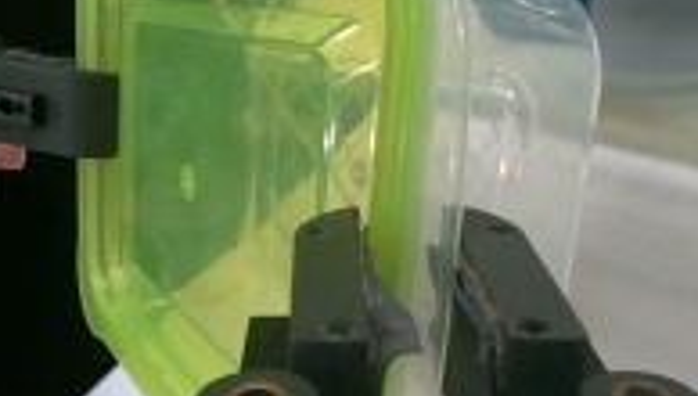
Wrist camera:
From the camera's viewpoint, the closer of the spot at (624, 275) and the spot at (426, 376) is the spot at (426, 376).
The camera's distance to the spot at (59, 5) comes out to 1.179 m.
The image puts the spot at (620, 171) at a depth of 0.483 m.
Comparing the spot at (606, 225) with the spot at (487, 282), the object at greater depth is the spot at (606, 225).
